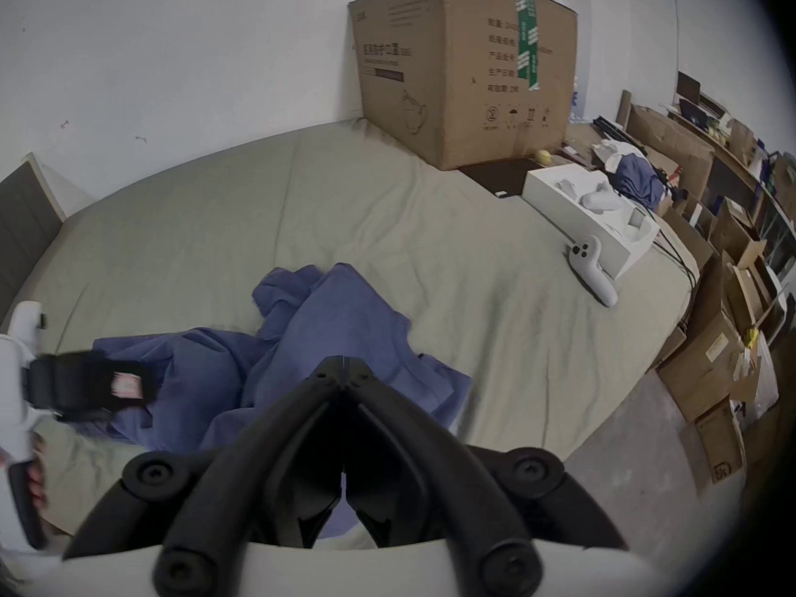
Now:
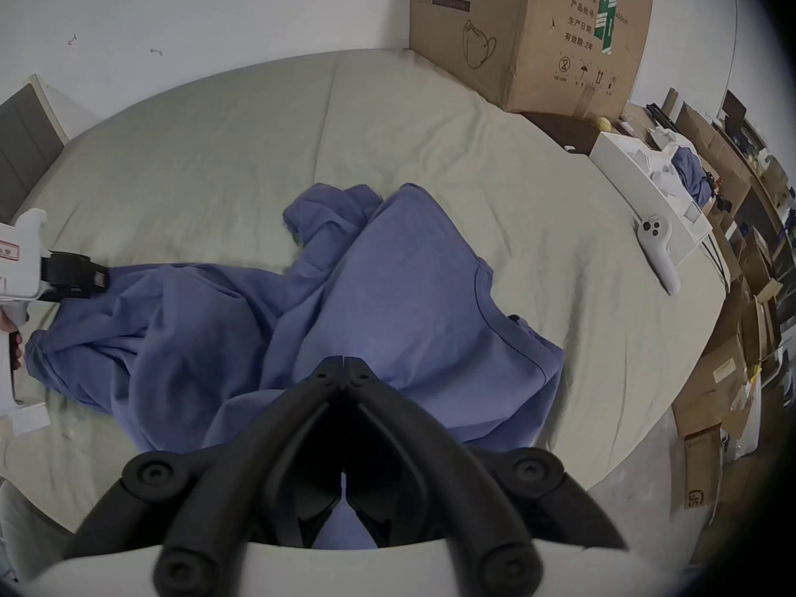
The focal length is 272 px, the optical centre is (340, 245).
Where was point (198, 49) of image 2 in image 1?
[177, 135]
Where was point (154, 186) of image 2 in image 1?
[152, 270]
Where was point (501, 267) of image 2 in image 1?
[418, 316]
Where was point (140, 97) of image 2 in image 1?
[128, 179]
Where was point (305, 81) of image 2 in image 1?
[270, 166]
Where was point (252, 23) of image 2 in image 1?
[222, 109]
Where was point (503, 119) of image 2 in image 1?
[437, 180]
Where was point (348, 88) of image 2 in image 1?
[305, 171]
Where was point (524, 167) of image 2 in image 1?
[450, 224]
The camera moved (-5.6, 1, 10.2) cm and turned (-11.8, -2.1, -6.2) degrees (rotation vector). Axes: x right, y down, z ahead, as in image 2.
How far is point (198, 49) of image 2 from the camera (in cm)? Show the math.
In image 1: (177, 135)
Lens distortion: too large to triangulate
Depth by eye ≈ 71.1 cm
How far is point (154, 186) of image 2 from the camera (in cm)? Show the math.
In image 1: (152, 270)
Lens distortion: too large to triangulate
Depth by eye ≈ 37.0 cm
